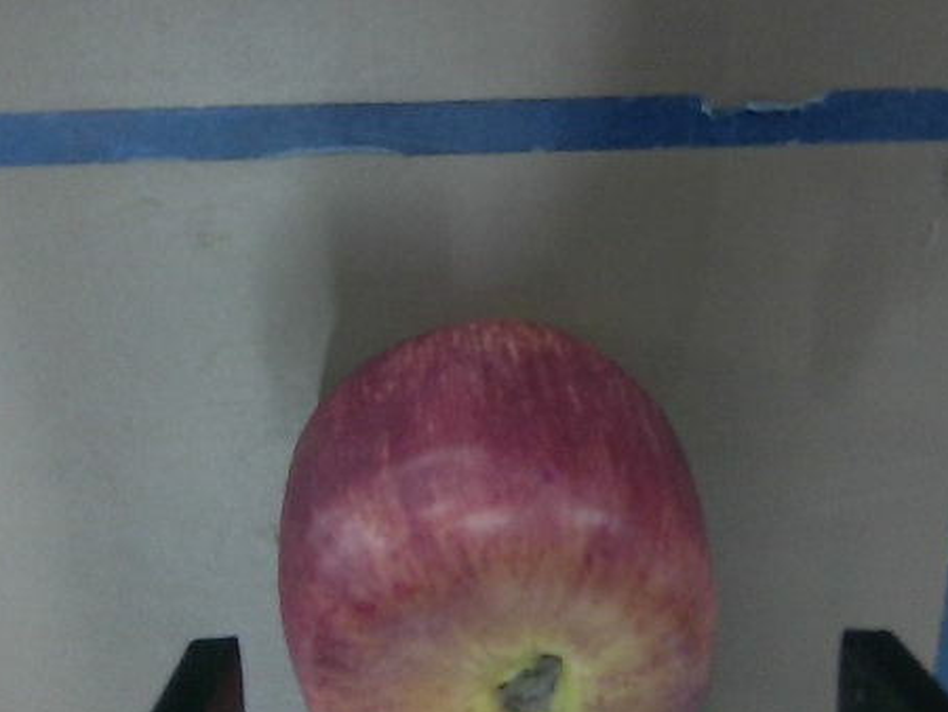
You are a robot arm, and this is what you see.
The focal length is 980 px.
| the red apple at x=498, y=586 above/below tool axis (wrist cam) | 2.0 cm up |
